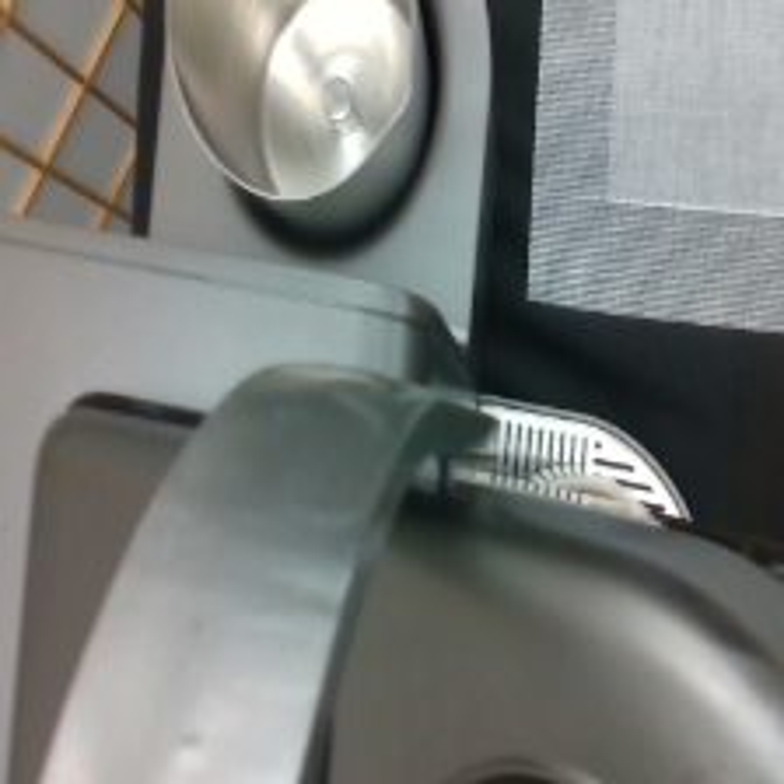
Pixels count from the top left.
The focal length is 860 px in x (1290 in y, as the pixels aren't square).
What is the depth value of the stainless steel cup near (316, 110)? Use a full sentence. The stainless steel cup near (316, 110) appears at a camera distance of 40.3 cm.
